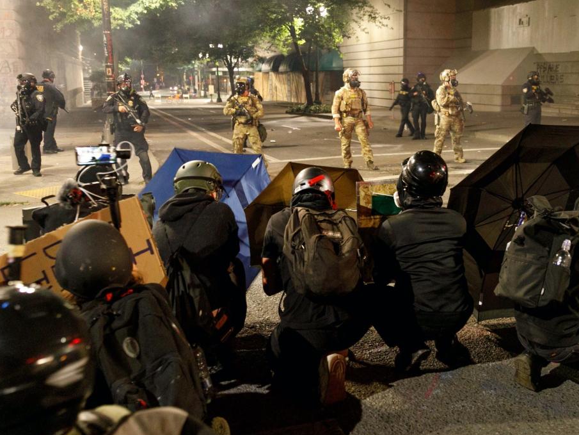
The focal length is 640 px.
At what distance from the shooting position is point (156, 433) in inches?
45.4

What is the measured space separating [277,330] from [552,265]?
1576mm

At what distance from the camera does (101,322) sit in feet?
7.25

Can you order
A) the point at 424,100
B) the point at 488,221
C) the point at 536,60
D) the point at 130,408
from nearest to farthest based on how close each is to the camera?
1. the point at 130,408
2. the point at 488,221
3. the point at 424,100
4. the point at 536,60

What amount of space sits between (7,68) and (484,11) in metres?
20.3

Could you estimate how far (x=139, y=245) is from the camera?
11.3ft

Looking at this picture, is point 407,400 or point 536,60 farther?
point 536,60

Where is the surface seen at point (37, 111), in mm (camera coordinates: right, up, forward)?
(-4932, 2065, 12601)

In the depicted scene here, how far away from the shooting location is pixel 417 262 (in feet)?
13.1

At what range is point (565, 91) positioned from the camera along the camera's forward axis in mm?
24322

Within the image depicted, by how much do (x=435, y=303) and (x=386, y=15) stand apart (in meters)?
29.6

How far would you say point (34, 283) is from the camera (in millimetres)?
3117

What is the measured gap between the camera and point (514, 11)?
1068 inches

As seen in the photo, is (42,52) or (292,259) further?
(42,52)

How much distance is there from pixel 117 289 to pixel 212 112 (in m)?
34.1

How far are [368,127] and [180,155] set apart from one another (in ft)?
23.9

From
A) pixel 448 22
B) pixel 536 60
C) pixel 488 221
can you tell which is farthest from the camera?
pixel 448 22

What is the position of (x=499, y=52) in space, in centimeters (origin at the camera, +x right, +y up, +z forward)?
(910, 710, 2785)

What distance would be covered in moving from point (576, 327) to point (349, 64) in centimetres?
3517

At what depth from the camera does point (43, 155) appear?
51.7 ft

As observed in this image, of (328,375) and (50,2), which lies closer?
(328,375)

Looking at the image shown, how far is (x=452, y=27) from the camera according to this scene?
3093 centimetres

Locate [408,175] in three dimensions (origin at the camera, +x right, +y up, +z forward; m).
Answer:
(0.73, 0.26, 3.95)
